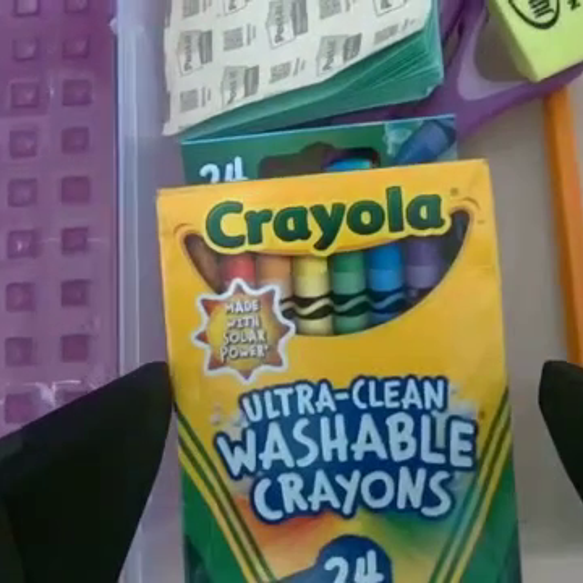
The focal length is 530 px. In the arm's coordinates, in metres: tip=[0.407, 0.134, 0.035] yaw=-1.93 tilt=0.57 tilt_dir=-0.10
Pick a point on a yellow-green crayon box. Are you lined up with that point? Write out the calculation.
Yellow-green crayon box: at (345, 438)
Going straight down, the gripper lands at: (360, 388)
Offset right in the picture ~ -0.003 m
Offset up in the picture ~ -0.010 m
Picture right, in the arm's axes = (cos(yaw), sin(yaw)) = (cos(-1.93), sin(-1.93)) = (-0.352, -0.936)
Picture up, in the arm's axes = (-sin(yaw), cos(yaw)) = (0.936, -0.352)
Move = offset right * picture right + offset up * picture up = -0.003 * (-0.352, -0.936) + (-0.010) * (0.936, -0.352) = (-0.008, 0.006) m
New position = tip + move = (0.407, 0.134) + (-0.008, 0.006) = (0.399, 0.140) m
Length of the move = sqrt((-0.008)**2 + 0.006**2) = 0.010 m
Lined up (within 0.02 m)? 0.010 < 0.02, so yes
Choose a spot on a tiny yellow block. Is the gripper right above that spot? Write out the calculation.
Tiny yellow block: at (554, 31)
Going straight down, the gripper lands at: (360, 388)
Offset right in the picture ~ 0.047 m
Offset up in the picture ~ 0.083 m
Picture right, in the arm's axes = (cos(yaw), sin(yaw)) = (cos(-1.93), sin(-1.93)) = (-0.352, -0.936)
Picture up, in the arm's axes = (-sin(yaw), cos(yaw)) = (0.936, -0.352)
Move = offset right * picture right + offset up * picture up = 0.047 * (-0.352, -0.936) + 0.083 * (0.936, -0.352) = (0.061, -0.073) m
New position = tip + move = (0.407, 0.134) + (0.061, -0.073) = (0.468, 0.061) m
Length of the move = sqrt(0.061**2 + (-0.073)**2) = 0.095 m
Lined up (within 0.02 m)? 0.095 >= 0.02, so no
